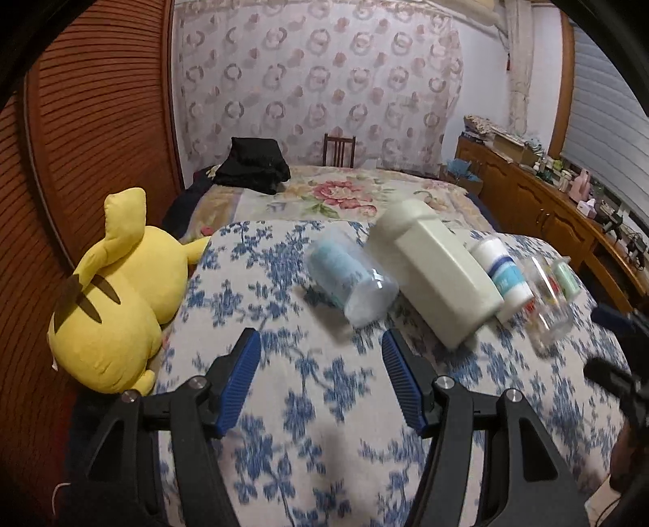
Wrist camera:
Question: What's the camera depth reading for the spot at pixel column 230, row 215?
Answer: About 80.8 centimeters

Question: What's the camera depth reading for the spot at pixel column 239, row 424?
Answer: About 14.9 centimeters

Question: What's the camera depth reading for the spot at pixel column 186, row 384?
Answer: About 7.0 centimeters

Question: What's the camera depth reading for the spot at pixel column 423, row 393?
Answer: About 7.0 centimeters

